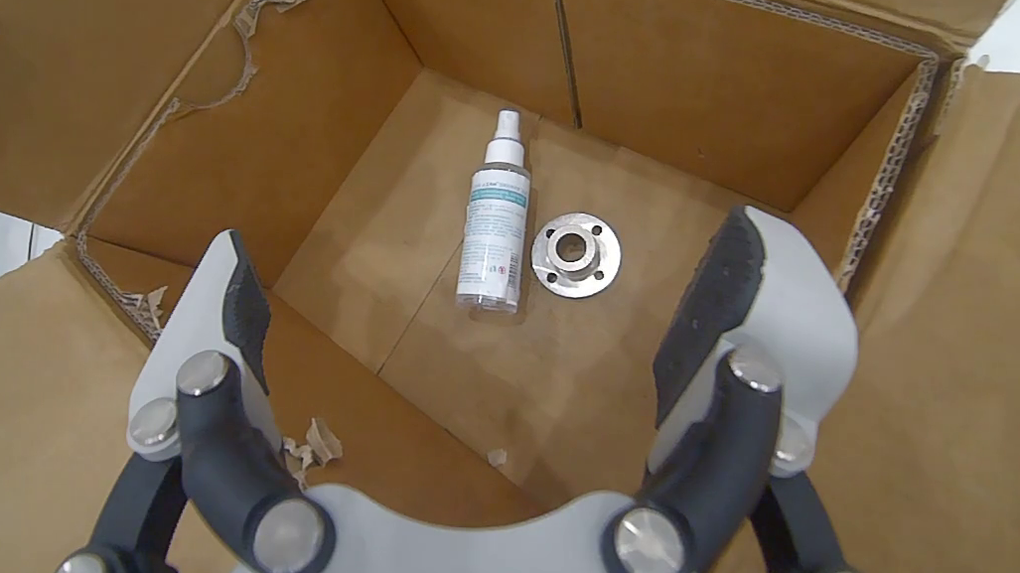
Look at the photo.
real length of the small spray bottle near (495, 231)? 14.0 centimeters
Camera distance of the round metal flange near (576, 251)? 31.3 centimeters
Distance between the small spray bottle near (495, 231) and the round metal flange near (576, 251) please 5.8 centimeters
